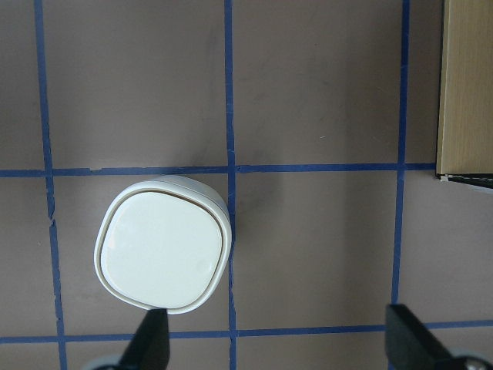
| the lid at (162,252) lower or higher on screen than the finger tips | higher |
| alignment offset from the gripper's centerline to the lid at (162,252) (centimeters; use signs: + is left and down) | (+9.9, +2.7) |
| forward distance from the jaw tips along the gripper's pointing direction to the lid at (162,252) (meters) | 0.197 |
